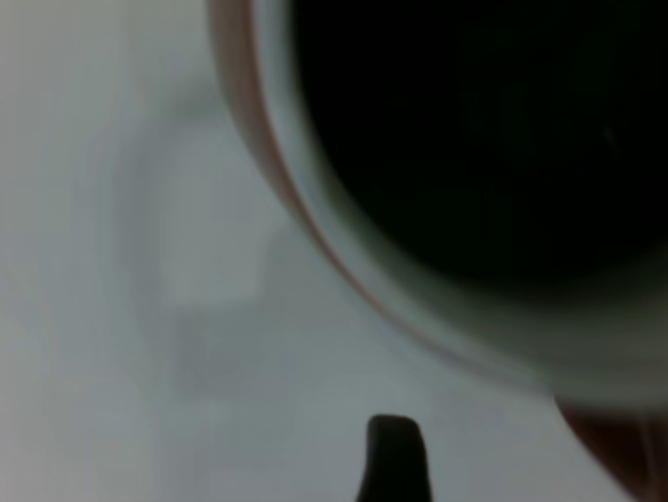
**Can you tell how far the coffee at (511, 96) is from the camera in millimetres?**
The depth is 183 mm.

**Estimate, in the real 3D scene, the distance from the coffee at (511, 96) to the point at (127, 409). Report lengths in millimetres.**
The distance is about 116 mm.

**If you measured straight from the point at (372, 370) to the point at (78, 357) with a ruler, what would you get in millimetres?**
Roughly 71 mm in a straight line.

**Please verify whether the lens is less than 300 mm from the point at (104, 129). (yes/no)**
yes

**From the camera, how far is the point at (372, 370) in millimetres?**
I'd estimate 204 mm.

